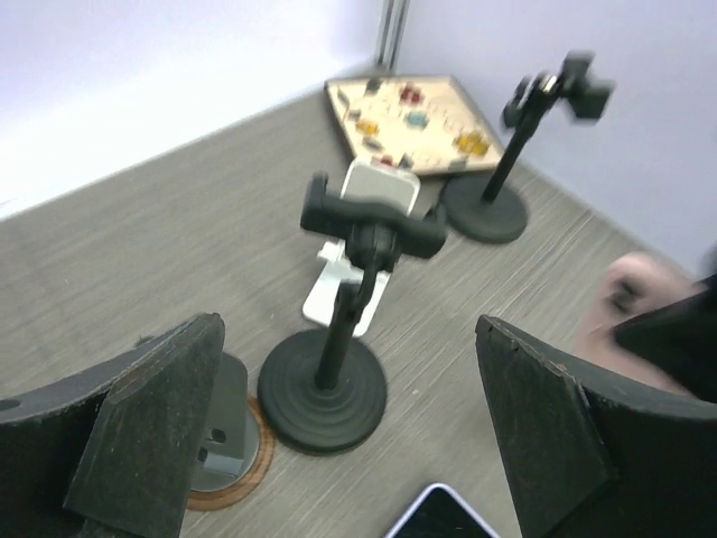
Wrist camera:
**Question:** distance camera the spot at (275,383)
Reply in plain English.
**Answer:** About 35.9 cm from the camera.

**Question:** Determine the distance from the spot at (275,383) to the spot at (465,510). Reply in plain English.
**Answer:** Looks like 17.7 cm.

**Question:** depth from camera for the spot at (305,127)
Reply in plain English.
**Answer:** About 59.6 cm.

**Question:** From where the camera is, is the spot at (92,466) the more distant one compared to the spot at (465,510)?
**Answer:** no

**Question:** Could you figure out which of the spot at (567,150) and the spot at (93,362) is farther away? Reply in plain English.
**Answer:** My answer is the spot at (567,150).

